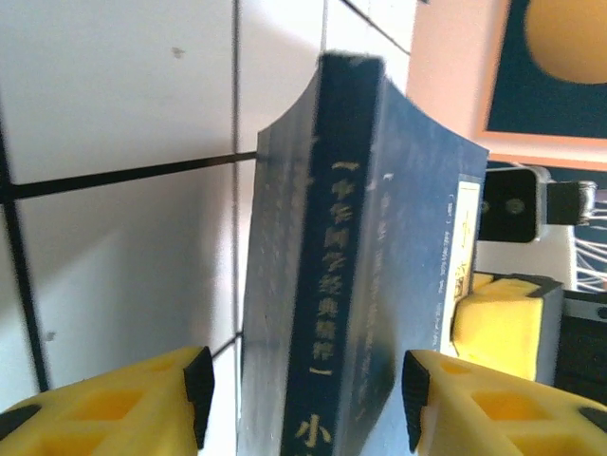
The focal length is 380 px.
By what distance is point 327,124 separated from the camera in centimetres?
5.8

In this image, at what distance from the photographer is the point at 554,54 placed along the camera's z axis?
19.57 inches

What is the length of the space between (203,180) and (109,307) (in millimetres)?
63

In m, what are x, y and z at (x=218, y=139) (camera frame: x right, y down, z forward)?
(-0.037, -0.040, 0.166)

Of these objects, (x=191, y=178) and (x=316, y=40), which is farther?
(x=316, y=40)

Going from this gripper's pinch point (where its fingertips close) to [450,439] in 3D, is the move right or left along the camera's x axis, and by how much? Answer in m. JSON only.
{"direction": "right", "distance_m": 0.025}

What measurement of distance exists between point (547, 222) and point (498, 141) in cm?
39.9

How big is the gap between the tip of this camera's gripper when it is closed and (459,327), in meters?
0.08

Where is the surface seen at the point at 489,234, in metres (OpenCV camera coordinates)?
(0.108, 0.002, 0.215)

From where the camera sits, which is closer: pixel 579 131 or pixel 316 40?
pixel 316 40

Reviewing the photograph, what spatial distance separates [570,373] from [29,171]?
22.8 cm

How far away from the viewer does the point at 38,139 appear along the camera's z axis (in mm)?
98

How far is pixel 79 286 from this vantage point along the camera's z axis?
11.7 centimetres

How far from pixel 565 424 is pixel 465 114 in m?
0.57

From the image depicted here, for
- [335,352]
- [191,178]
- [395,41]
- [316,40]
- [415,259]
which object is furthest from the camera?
[395,41]

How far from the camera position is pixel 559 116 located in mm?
512

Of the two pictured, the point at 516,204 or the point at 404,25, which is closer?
the point at 516,204

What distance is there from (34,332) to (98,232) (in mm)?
33

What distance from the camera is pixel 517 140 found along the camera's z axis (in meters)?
0.54

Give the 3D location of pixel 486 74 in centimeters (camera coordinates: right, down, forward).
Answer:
(26.2, -22.1, 52.9)

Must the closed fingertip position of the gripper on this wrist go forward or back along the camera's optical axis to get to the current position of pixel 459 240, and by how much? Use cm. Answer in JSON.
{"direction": "forward", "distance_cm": 3.5}

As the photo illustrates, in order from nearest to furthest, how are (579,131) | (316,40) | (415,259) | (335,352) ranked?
(335,352) → (415,259) → (316,40) → (579,131)

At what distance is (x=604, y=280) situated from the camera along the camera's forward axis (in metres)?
0.53

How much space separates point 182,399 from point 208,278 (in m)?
0.11

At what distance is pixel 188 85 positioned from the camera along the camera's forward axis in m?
0.14

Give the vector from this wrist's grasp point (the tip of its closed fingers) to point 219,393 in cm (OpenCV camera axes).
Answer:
(-4.7, 5.6, 11.2)

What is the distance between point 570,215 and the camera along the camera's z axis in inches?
7.75
